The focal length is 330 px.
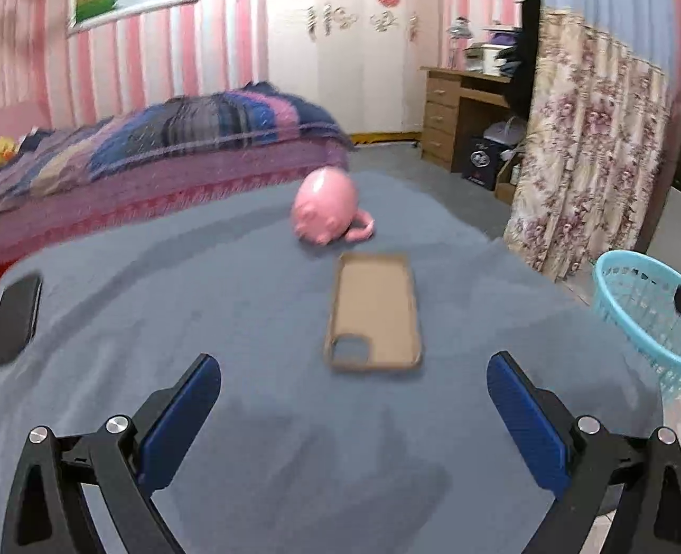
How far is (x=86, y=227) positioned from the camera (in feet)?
3.258

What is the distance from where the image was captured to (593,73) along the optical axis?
1.954 ft

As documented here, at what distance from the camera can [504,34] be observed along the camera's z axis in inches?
60.31

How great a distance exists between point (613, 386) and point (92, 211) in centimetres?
147.6

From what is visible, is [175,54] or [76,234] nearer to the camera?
[76,234]

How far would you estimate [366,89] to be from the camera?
8.016 feet

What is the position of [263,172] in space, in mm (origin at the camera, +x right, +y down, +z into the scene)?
(-296, -398, 1188)

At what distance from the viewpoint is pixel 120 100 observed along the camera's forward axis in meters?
2.150

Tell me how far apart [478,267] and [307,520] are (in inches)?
12.10

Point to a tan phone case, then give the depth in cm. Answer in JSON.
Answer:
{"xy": [372, 315], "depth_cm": 29.3}

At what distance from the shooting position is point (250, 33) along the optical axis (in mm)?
2295

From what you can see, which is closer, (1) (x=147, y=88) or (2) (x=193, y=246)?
(2) (x=193, y=246)

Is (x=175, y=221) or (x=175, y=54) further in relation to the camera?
(x=175, y=54)

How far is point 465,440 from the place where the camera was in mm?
195

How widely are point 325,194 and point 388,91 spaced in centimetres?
266.1

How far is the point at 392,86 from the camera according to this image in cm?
249.2

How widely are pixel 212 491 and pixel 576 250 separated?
1299 mm

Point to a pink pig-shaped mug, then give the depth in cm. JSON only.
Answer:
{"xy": [326, 212], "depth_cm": 36.6}

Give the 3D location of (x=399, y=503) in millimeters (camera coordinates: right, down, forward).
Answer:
(35, 139, 163)

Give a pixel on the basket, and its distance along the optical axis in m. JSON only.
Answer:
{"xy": [631, 299], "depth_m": 0.390}

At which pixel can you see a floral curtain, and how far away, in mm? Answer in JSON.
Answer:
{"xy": [585, 162], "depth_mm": 767}

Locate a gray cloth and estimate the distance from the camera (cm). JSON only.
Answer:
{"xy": [258, 310], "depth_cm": 30.2}

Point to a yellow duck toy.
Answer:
[1,150]
